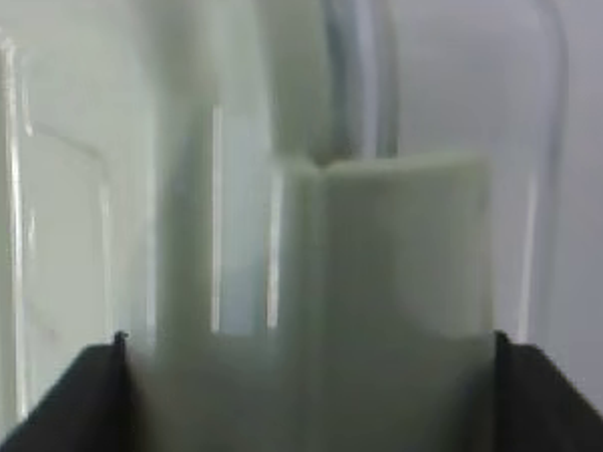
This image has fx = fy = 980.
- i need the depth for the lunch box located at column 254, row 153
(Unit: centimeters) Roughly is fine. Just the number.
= 9
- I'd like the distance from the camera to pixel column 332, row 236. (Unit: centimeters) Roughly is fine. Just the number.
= 9
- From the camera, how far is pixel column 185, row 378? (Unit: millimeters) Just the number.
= 98
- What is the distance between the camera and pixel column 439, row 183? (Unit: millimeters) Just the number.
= 92
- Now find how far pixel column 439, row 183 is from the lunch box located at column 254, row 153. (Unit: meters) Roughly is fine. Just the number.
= 0.02
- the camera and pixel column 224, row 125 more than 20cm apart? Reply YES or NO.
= NO
